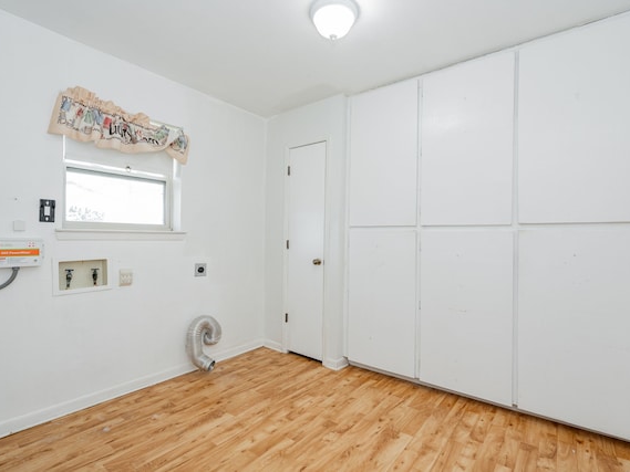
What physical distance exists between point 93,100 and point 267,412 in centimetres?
261

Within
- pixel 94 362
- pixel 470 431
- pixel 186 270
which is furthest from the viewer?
pixel 186 270

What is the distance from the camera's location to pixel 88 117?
2.33m

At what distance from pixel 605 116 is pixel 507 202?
28.8 inches

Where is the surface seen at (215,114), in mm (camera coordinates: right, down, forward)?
(-997, -1226, 3201)

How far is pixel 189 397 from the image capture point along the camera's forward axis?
2.51 metres

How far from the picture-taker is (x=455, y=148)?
2460 millimetres

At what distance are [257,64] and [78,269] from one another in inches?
82.1

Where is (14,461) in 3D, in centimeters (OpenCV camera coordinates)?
(-166, 125, 179)

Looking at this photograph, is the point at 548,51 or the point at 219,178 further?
the point at 219,178

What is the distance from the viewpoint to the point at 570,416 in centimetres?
199

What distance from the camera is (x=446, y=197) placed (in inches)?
98.4

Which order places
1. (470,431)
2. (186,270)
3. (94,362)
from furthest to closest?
1. (186,270)
2. (94,362)
3. (470,431)

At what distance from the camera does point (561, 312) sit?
2.03m

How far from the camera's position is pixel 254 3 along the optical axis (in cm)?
190

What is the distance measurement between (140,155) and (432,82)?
2529mm

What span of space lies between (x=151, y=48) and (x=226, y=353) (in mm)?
2794

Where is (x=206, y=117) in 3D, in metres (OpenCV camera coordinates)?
(-1.06, -1.16, 3.13)

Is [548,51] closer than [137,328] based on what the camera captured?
Yes

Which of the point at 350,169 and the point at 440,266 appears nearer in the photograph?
the point at 440,266

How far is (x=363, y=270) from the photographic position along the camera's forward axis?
9.76 ft

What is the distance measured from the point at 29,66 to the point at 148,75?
0.79 m

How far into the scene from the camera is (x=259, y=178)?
3.68 m
